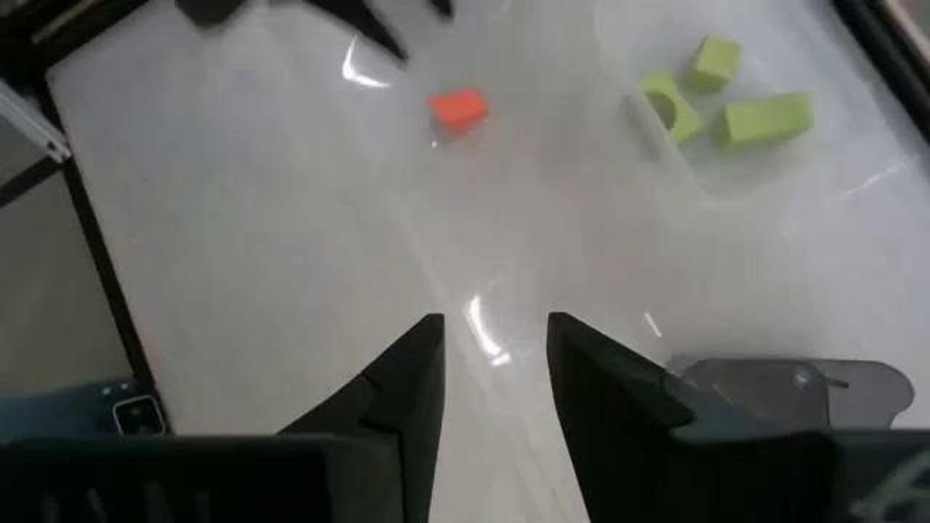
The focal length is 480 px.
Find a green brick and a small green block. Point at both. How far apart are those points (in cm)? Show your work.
Green brick: at (773, 118), depth: about 36.1 cm
Small green block: at (712, 73), depth: about 37.3 cm
Offset in the image plane: about 5.7 cm
Depth offset = 37.3 - 36.1 = 1.2 cm
Straight-line distance = sqrt(offset in the image plane^2 + depth offset^2) = sqrt(5.7^2 + 1.2^2) = 5.8 cm
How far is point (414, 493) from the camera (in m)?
0.070
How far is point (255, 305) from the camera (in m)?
0.474
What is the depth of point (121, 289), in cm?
50.8
